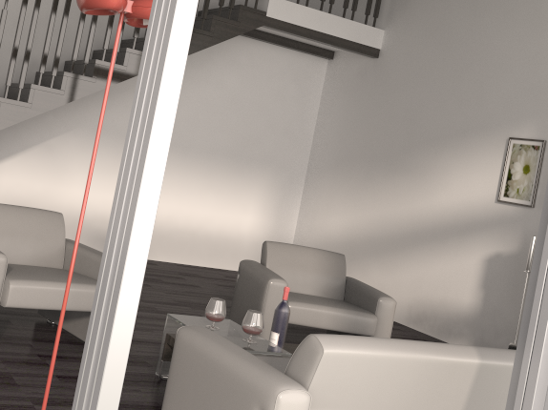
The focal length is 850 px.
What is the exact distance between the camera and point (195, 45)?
8.24 metres

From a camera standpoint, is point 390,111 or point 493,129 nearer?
point 493,129

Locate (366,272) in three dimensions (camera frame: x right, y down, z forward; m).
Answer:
(0.96, 0.70, 9.06)

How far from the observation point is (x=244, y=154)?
9.82 m

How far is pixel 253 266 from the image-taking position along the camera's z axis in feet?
20.1

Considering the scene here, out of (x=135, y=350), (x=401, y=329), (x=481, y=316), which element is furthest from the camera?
(x=401, y=329)

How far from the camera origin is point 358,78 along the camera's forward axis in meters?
9.65

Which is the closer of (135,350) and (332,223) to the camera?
(135,350)

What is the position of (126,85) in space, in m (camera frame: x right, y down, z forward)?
(-1.59, -1.29, 8.97)

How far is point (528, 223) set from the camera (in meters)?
7.33

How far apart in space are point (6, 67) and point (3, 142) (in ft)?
2.50

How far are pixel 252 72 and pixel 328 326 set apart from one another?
15.3ft

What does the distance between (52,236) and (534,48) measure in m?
4.59

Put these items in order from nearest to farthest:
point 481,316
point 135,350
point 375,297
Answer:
point 135,350, point 375,297, point 481,316

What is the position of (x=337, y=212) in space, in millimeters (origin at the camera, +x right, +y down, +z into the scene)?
(711, 75, 9638)

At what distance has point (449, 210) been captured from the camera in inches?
321

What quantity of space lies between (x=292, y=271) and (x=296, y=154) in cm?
398

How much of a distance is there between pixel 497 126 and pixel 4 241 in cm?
464

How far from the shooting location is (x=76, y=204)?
8.87 meters

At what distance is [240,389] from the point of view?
9.99 ft

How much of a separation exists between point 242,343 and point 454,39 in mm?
5063

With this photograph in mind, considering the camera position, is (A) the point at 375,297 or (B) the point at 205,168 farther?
(B) the point at 205,168

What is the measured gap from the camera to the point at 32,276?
458cm
